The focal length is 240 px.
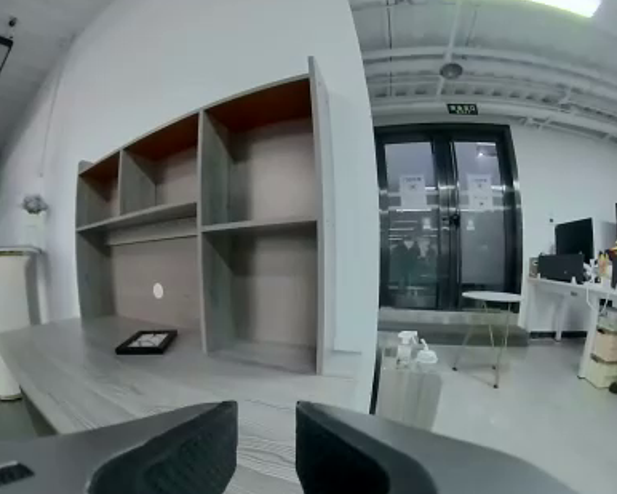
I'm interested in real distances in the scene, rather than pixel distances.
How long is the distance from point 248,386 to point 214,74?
0.853m

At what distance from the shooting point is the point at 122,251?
725 millimetres

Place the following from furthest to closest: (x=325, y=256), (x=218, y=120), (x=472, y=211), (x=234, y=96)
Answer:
(x=472, y=211) → (x=218, y=120) → (x=234, y=96) → (x=325, y=256)

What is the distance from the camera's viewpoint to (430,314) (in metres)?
2.919

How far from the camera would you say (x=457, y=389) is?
1570mm

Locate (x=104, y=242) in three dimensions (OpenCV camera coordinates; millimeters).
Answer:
(-780, -44, 734)

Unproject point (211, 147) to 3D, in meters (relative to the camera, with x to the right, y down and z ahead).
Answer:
(-0.215, -0.236, 0.516)

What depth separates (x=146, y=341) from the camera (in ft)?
1.539

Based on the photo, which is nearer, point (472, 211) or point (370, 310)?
point (370, 310)

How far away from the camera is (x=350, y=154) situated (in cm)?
53.2

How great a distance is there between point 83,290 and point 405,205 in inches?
133.95

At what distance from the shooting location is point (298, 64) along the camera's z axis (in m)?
0.578

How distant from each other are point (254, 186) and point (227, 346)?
1.310 feet

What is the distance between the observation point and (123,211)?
1.864ft

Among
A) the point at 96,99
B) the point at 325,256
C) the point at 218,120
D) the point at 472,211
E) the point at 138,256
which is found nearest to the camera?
the point at 325,256

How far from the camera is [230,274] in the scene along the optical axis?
572mm

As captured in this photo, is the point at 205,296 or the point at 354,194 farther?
the point at 354,194

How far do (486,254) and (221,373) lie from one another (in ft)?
11.773

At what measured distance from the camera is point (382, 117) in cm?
305.9

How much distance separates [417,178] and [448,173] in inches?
16.62

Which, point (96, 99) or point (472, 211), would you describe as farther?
point (472, 211)

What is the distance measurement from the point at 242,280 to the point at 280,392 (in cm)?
32.1

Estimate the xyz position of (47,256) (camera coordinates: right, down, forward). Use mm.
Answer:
(-1577, -6, 959)
